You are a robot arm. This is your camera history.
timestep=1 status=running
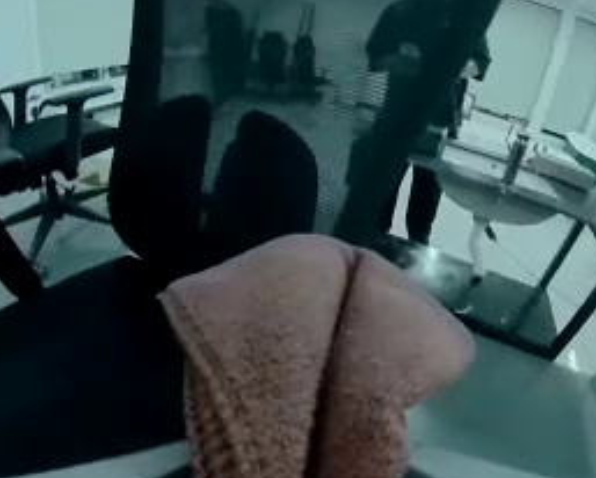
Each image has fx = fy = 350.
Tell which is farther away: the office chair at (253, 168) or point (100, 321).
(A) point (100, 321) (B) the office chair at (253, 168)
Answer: A
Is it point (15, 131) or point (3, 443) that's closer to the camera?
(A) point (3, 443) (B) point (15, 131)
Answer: A
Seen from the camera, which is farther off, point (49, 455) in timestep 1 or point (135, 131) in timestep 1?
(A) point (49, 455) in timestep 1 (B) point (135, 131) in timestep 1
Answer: B
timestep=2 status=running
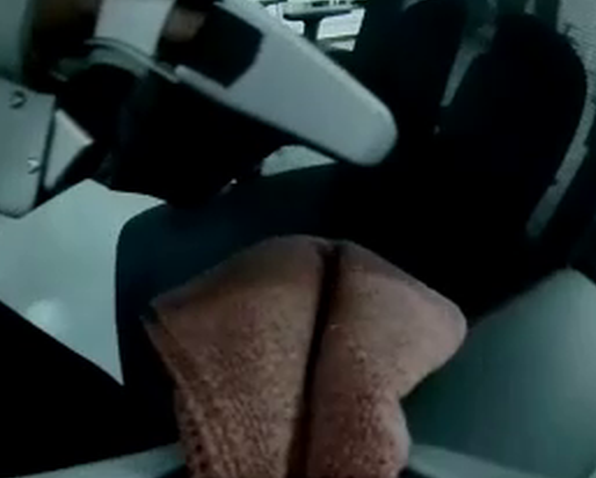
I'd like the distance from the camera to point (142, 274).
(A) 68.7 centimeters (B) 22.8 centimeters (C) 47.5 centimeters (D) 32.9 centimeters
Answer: C
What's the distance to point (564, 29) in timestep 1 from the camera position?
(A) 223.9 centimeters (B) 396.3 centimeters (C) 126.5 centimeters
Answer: B
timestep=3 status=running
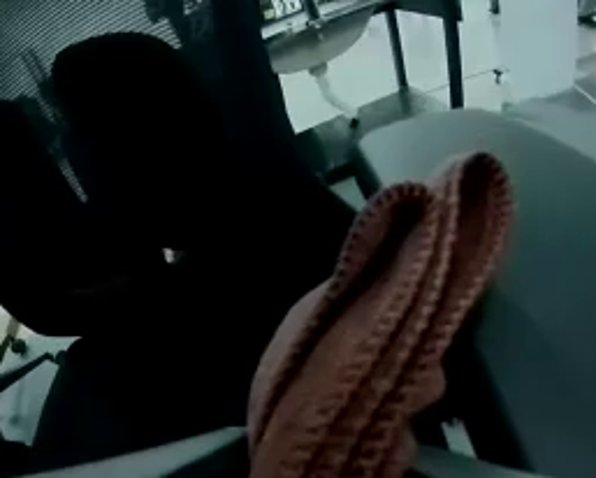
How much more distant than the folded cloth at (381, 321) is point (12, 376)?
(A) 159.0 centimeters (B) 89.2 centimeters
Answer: B
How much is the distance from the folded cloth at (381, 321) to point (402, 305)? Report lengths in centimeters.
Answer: 0.6 centimeters
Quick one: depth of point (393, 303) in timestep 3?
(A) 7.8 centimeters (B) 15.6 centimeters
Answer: A
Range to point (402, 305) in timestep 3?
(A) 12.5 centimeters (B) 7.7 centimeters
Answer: B
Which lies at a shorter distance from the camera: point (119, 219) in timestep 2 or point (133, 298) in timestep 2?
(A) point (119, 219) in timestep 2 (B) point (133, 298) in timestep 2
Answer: B
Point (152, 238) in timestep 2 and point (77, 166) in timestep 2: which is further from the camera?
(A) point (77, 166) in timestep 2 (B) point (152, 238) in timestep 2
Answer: B
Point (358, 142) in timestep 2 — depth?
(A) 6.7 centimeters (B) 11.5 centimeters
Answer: B
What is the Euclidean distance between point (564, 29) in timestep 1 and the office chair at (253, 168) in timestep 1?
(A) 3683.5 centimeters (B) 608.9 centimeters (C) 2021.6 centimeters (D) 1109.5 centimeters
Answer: B
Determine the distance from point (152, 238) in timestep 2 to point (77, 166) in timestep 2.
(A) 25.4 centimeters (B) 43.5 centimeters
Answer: B
